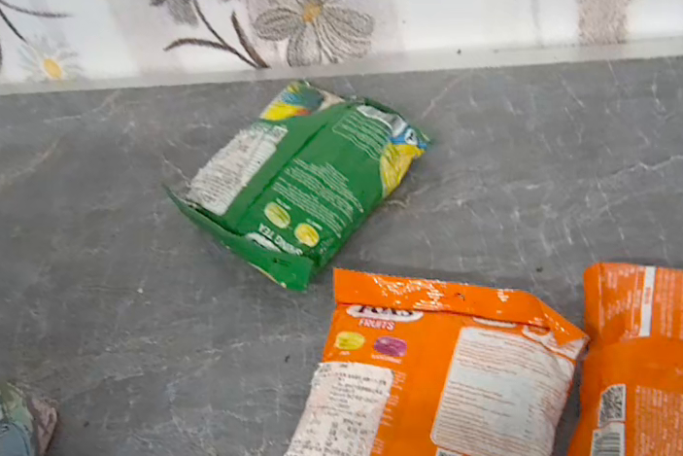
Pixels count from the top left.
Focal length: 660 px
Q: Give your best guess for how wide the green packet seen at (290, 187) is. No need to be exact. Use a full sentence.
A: The green packet seen at (290, 187) is roughly 13 cm across.
